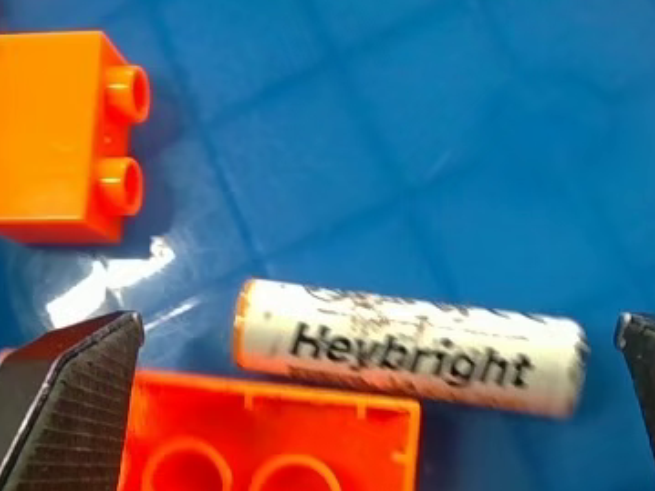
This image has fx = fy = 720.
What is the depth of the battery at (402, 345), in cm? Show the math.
True span ≈ 5.2 cm
Edges: (234, 321), (584, 371)
Span in pixels = √((584 - 234)² + (371 - 321)²) = 354 px
Depth = focal length × true span / span in pixels = 720 × 5.2 / 354 = 10.6 cm
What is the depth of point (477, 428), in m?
0.11
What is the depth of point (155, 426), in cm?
10.7
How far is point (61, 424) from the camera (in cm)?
7.3
